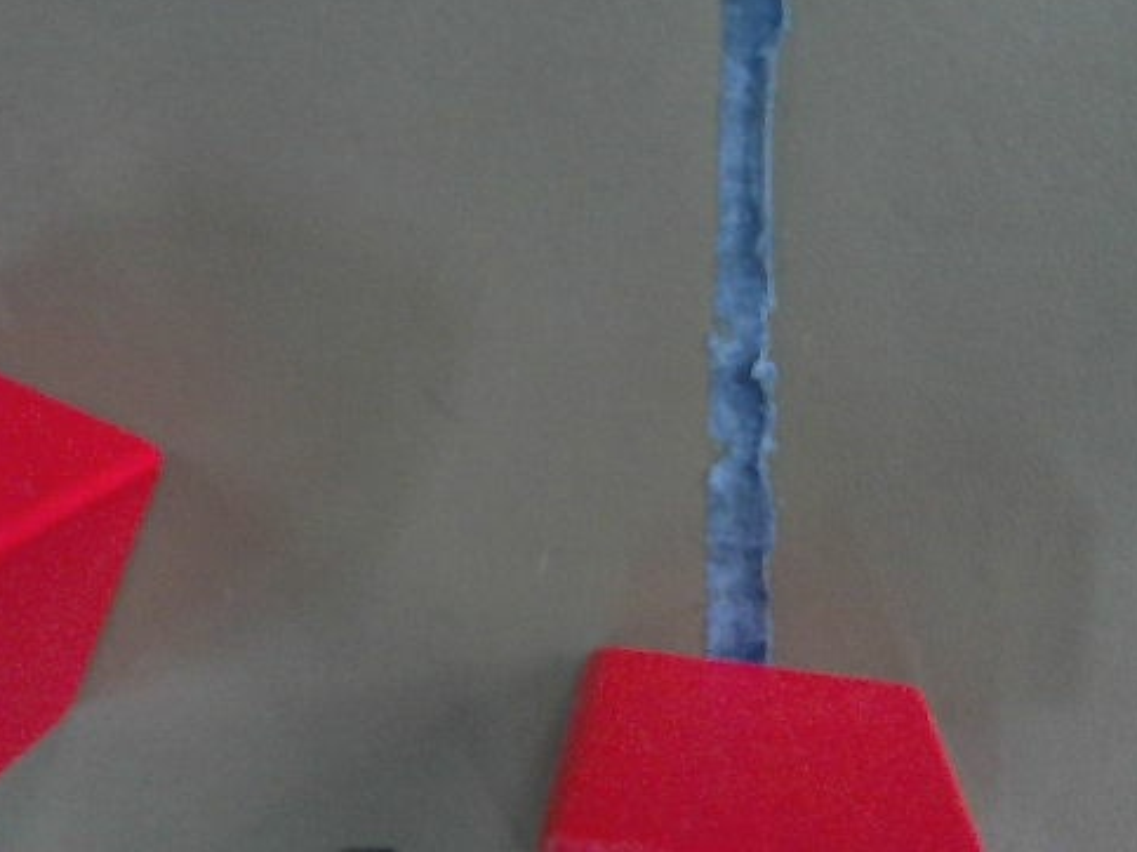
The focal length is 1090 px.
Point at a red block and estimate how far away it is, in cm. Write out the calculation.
Pixel: (695, 756)
Endpoints: (568, 750), (942, 750)
Size in pixels = 942 − 568 = 374 px
Real size ≈ 5.1 cm
Depth = focal length × real size ÷ size in pixels = 1090 × 5.1 ÷ 374 = 14.9 cm
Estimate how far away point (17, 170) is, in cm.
16.7
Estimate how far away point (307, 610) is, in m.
0.17
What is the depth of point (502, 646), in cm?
16.9
